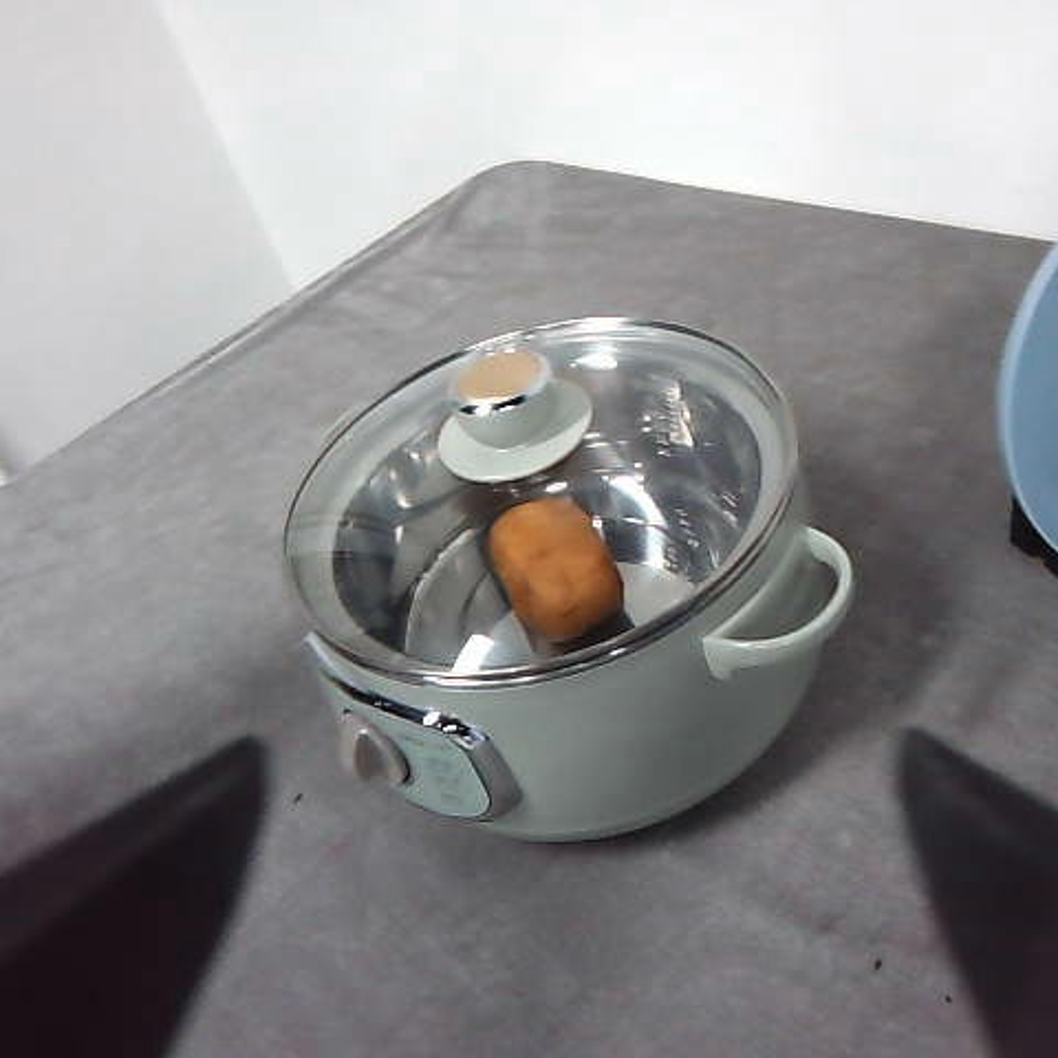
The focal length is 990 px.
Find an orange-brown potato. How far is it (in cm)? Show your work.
Pixel: (556, 571)
Opposite edges: (507, 591), (603, 543)
Size in the image = sqrt((603 - 507)^2 + (591 - 543)^2) = 107 px
True size: about 5.3 cm
Depth = focal length * true size / size in the image = 990 * 5.3 / 107 = 49.0 cm
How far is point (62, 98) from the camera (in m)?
1.323
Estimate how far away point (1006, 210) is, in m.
0.749
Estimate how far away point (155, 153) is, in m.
1.423
